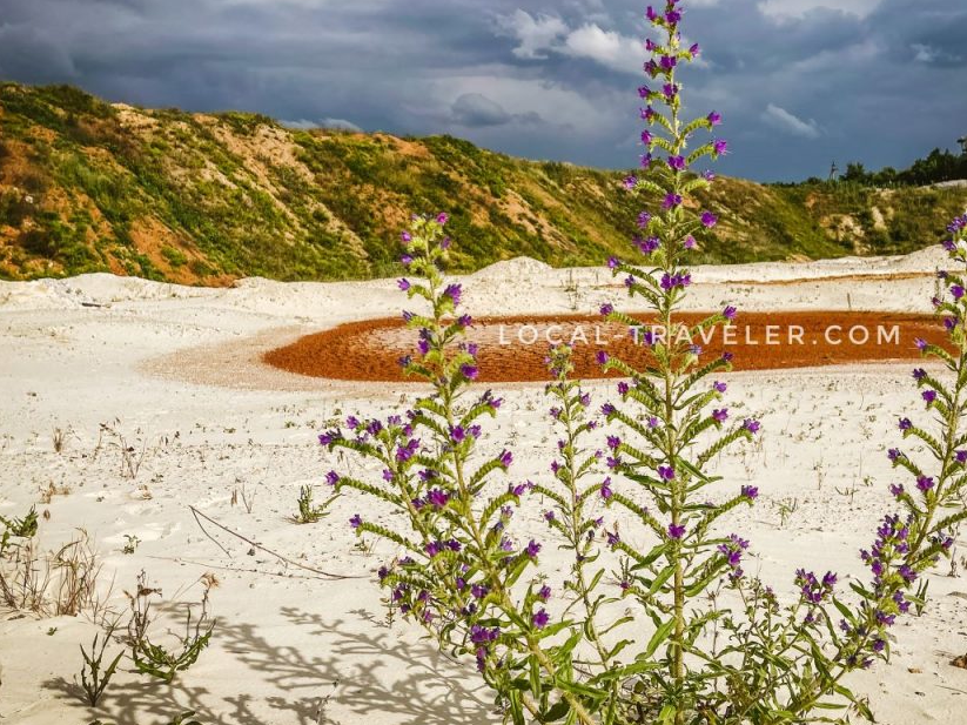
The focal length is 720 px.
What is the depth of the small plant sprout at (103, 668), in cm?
326.0
